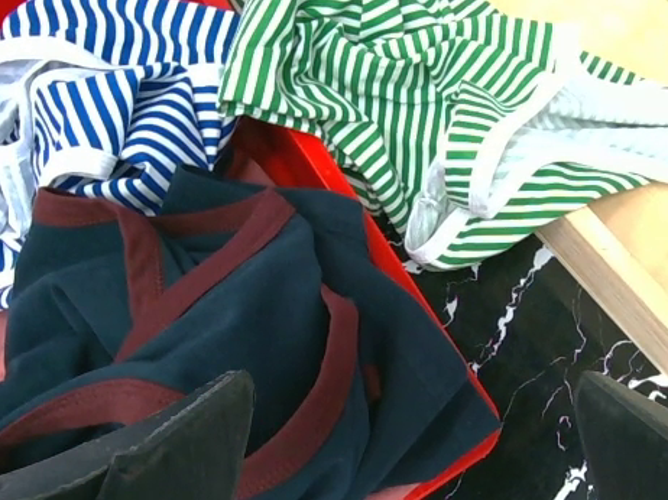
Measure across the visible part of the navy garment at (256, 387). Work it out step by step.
Real span ~ 23.5 cm
Opposite edges: (18, 270), (435, 476)
Span in the image = sqrt((435 - 18)**2 + (476 - 270)**2) = 465 px
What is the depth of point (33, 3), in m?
0.305
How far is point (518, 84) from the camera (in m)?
0.338
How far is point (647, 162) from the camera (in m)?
0.403
